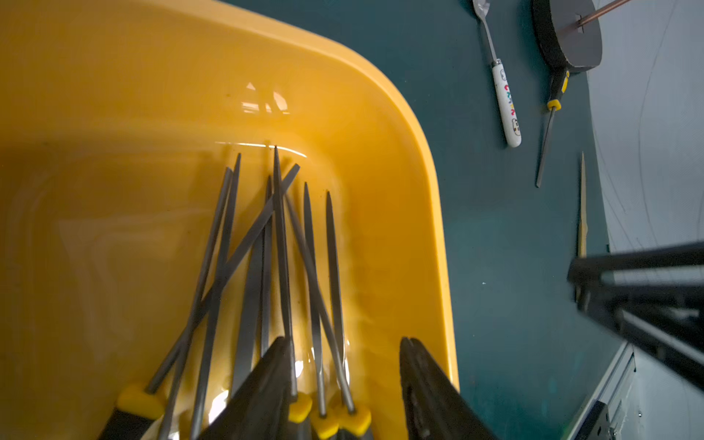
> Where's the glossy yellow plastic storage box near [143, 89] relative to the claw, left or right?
The answer is left.
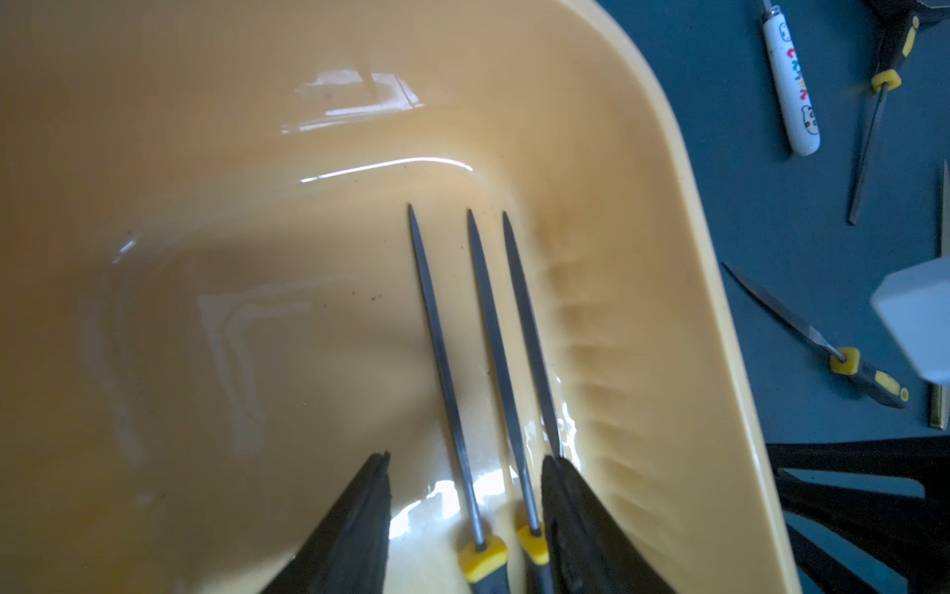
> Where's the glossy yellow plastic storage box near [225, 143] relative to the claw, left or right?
The answer is left.
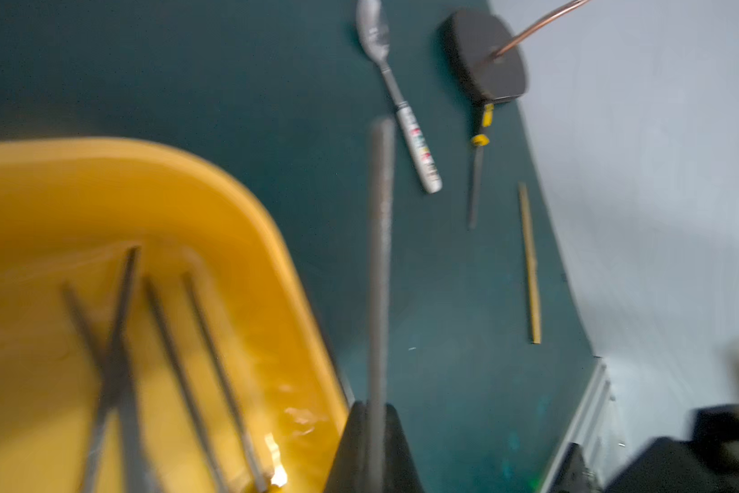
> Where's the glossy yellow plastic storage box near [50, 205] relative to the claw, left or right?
The answer is left.
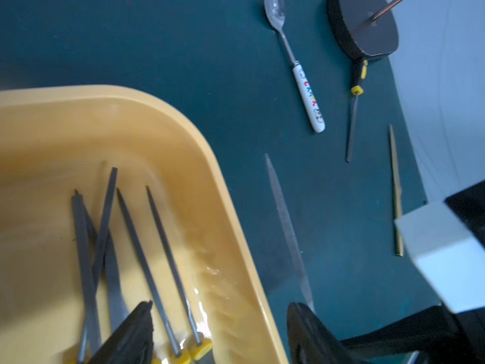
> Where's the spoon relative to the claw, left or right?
The answer is right.
